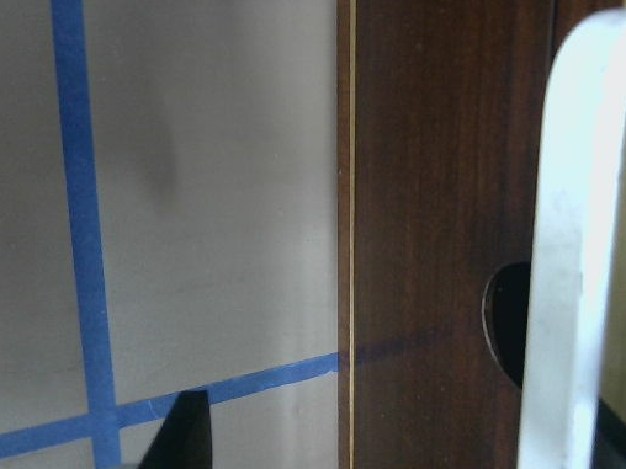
- Is the white handle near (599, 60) less than 300 mm from where the fingers end? Write 1 for yes and 0 for no.
- 1
